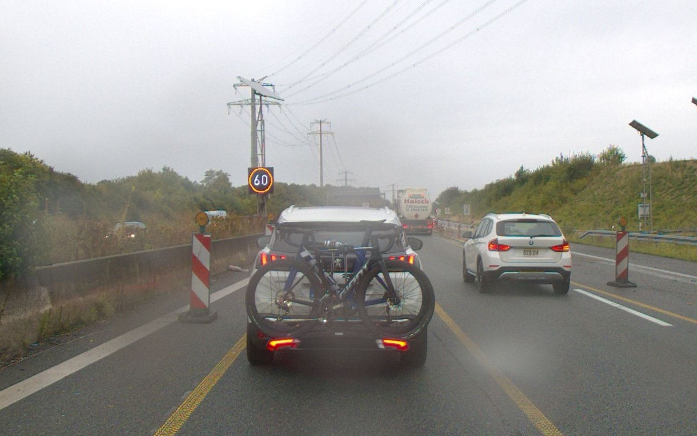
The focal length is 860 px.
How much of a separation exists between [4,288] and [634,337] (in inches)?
296

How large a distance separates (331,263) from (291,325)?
771 millimetres

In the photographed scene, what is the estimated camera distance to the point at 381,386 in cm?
737

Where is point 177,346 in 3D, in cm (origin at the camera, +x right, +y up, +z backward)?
(-195, -140, -989)

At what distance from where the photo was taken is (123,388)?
25.0 ft

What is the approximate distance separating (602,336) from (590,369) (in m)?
2.55

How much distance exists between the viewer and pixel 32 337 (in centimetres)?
988

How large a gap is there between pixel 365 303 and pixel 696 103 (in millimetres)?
36003

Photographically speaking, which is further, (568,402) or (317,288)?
(317,288)

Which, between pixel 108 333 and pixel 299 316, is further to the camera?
pixel 108 333

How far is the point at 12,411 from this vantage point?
677 centimetres

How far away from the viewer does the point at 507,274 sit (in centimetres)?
1598

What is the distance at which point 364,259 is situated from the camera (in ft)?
25.3

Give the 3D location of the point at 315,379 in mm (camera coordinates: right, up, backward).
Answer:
(-281, -1299, -7323)

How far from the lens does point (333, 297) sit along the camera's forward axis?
748 cm

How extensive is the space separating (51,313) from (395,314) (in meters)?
4.74

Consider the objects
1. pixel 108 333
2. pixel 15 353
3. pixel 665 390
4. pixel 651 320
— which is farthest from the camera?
pixel 651 320

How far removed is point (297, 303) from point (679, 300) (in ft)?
34.8

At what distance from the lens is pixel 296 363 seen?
24.2 feet

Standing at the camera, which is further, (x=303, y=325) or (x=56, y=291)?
(x=56, y=291)

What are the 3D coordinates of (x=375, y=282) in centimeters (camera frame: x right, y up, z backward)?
(24, -55, -779)

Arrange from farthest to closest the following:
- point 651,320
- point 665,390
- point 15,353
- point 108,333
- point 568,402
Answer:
point 651,320 → point 108,333 → point 15,353 → point 665,390 → point 568,402

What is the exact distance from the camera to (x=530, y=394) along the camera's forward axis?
7.36 metres
